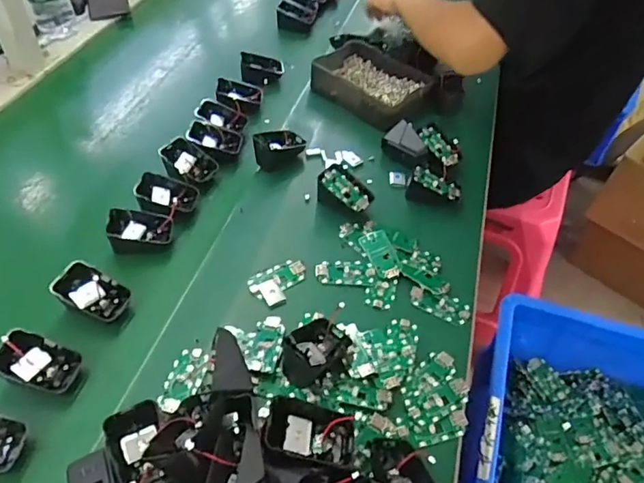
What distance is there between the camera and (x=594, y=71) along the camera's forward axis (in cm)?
93.8

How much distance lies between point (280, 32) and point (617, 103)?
2.068 feet

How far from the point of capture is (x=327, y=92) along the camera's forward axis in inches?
32.02

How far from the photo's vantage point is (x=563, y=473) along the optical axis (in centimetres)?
65.8

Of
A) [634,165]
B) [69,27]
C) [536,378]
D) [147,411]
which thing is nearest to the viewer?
[147,411]

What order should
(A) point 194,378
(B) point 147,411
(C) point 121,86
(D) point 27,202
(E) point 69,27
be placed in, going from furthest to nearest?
(E) point 69,27 → (C) point 121,86 → (D) point 27,202 → (A) point 194,378 → (B) point 147,411

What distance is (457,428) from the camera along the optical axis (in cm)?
47.2

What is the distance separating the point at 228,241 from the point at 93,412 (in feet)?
0.739

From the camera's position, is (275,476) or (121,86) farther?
(121,86)

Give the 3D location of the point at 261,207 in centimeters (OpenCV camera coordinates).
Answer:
(-7.4, -4.2, 64.7)

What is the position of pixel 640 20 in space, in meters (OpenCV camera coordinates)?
(0.508, -0.352, 0.839)

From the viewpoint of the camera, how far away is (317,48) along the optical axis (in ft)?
3.322

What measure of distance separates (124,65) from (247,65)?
0.695ft

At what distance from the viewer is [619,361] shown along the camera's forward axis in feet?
2.434

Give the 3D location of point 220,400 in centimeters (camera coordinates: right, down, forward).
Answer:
(-8.2, 12.7, 42.0)

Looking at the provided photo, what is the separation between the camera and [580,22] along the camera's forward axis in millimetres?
912

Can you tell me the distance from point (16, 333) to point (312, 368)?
270 millimetres

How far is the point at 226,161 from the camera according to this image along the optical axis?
0.706m

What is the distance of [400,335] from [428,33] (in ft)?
1.621

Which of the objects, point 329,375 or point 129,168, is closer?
point 329,375

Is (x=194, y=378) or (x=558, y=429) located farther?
(x=558, y=429)

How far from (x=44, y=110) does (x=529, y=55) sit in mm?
860

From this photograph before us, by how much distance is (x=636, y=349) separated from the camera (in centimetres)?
71.3
